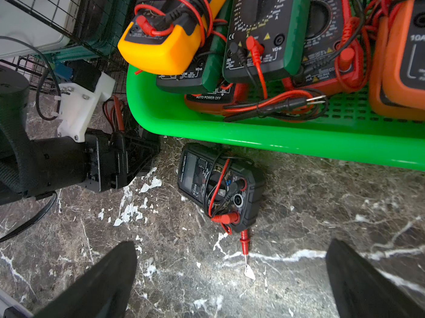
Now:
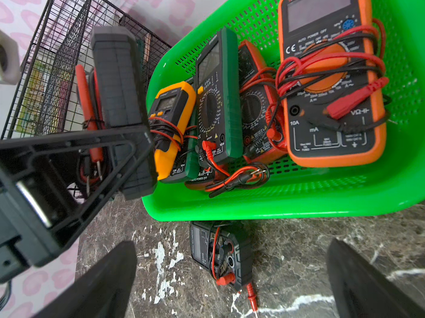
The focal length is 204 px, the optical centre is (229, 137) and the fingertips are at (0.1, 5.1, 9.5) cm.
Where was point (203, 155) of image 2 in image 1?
[238, 60]
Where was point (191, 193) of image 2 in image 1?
[190, 113]
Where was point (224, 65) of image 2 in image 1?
out of view
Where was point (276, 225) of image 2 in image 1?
[292, 173]
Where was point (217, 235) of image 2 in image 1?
[225, 168]
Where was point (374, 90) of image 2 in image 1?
out of view
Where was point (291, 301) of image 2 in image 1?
[291, 252]
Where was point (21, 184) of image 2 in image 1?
out of view
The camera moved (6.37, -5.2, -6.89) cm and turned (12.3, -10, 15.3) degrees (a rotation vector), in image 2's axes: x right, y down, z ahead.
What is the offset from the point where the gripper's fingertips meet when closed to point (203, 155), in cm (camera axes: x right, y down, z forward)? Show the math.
Same point in image 1: (238, 60)
Lens distortion: small
With the camera's turn undone = (238, 60) rotated by (-12.3, 10, -15.3) degrees = (258, 102)
Parallax in x = 258 − 203 = 55 px
Pixels from centre = 258 − 229 = 29 px
Depth = (focal length × move right − pixels from centre × move ahead) / parallax = (204 × 6.37 − 29 × (-6.89)) / 55 = (1299.48 − (-199.81)) / 55 = 1499.29 / 55 = 27.3 cm
Right of the camera ≈ -3.6 cm
Down from the camera ≈ 2.3 cm
Offset = (right, down, depth) − fingertips = (-3.6, 2.3, 27.3) − (0.1, 5.1, 9.5) = (-3.7, -2.8, 17.8) cm
Would closing now pinch that exact spot? no
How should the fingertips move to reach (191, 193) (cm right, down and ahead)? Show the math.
Same point in image 1: (190, 113)
Lens distortion: small
With the camera's turn undone = (190, 113) rotated by (-12.3, 10, -15.3) degrees = (227, 163)
Parallax in x = 227 − 191 = 36 px
Pixels from centre = 227 − 229 = -2 px
Depth = (focal length × move right − pixels from centre × move ahead) / parallax = (204 × 6.37 − (-2) × (-6.89)) / 36 = (1299.48 − 13.78) / 36 = 1285.7 / 36 = 35.7 cm
Right of the camera ≈ -6.8 cm
Down from the camera ≈ 9.2 cm
Offset = (right, down, depth) − fingertips = (-6.8, 9.2, 35.7) − (0.1, 5.1, 9.5) = (-6.9, 4.1, 26.2) cm
Would closing now pinch that exact spot? no
